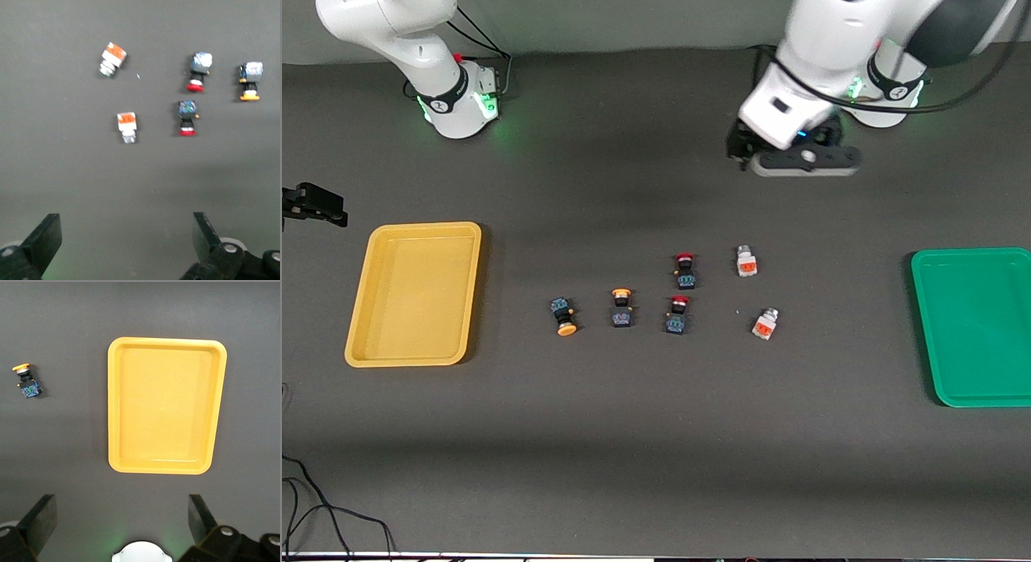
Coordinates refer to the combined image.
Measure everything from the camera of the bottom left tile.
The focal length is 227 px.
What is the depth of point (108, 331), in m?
0.516
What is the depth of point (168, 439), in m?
0.591
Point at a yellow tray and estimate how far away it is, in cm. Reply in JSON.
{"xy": [167, 340], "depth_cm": 49.8}
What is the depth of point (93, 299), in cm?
49.6
